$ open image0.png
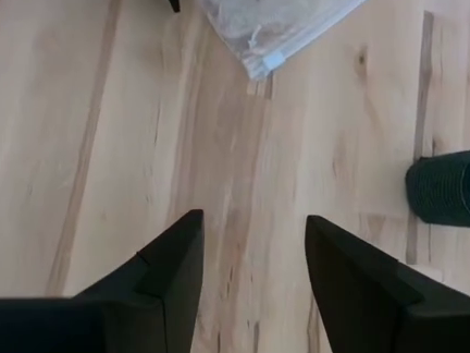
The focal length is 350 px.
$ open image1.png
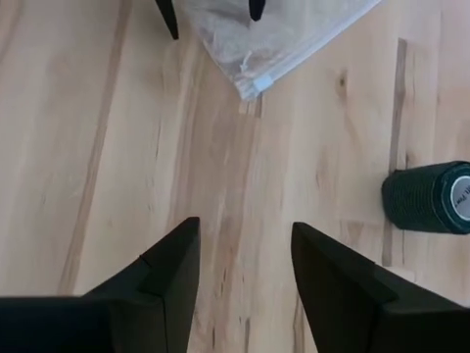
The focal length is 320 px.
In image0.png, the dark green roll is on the right.
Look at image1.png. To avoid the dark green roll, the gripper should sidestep left.
